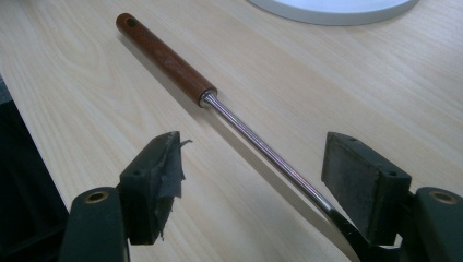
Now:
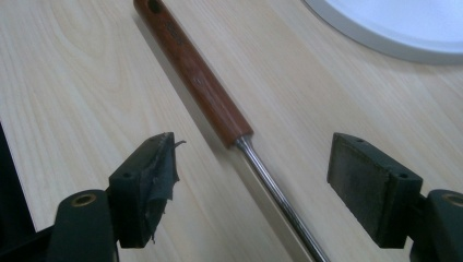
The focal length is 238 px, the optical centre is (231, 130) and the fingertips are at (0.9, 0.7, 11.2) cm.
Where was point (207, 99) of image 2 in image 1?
[178, 73]
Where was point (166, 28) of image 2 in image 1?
[141, 34]
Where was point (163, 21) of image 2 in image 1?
[138, 30]
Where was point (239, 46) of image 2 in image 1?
[202, 40]
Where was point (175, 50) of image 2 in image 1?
[150, 47]
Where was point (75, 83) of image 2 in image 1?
[79, 88]
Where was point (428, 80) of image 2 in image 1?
[360, 36]
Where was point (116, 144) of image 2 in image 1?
[123, 132]
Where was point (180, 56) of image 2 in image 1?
[154, 49]
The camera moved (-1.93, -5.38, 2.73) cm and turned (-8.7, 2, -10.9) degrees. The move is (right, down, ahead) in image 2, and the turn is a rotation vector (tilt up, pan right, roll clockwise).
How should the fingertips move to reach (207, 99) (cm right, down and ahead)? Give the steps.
Match in image 1: (178, 73)
Lens distortion: small
Corrected for the turn = (178, 73) rotated by (8.7, -2, 10.9) degrees = (182, 22)
Parallax in y = 22 - 99 = -77 px
Pixels from centre = 22 - 130 = -108 px
Depth = (focal length * move down - pixels from centre * move ahead) / parallax = (238 * (-5.38) - (-108) * 2.73) / (-77) = (-1280.44 - (-294.84)) / (-77) = -985.6 / (-77) = 12.8 cm
Right of the camera = (x - centre x) * depth / focal length = (207 - 231) * 12.8 / 238 = -1.3 cm
Down from the camera = (y - centre y) * depth / focal length = (99 - 130) * 12.8 / 238 = -1.7 cm
Offset = (right, down, depth) - fingertips = (-1.3, -1.7, 12.8) - (0.9, 0.7, 11.2) = (-2.2, -2.4, 1.6) cm
Would closing now pinch that exact spot? no
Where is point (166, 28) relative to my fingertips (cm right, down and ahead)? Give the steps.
Match in image 1: (141, 34)
Lens distortion: small
Corrected for the turn = (141, 34) rotated by (8.7, -2, 10.9) degrees = (149, -31)
Parallax in y = -31 - 28 = -59 px
Pixels from centre = -31 - 130 = -161 px
Depth = (focal length * move down - pixels from centre * move ahead) / parallax = (238 * (-5.38) - (-161) * 2.73) / (-59) = (-1280.44 - (-439.53)) / (-59) = -840.91 / (-59) = 14.3 cm
Right of the camera = (x - centre x) * depth / focal length = (166 - 231) * 14.3 / 238 = -3.9 cm
Down from the camera = (y - centre y) * depth / focal length = (28 - 130) * 14.3 / 238 = -6.1 cm
Offset = (right, down, depth) - fingertips = (-3.9, -6.1, 14.3) - (0.9, 0.7, 11.2) = (-4.8, -6.8, 3.1) cm
Would closing now pinch that exact spot? no
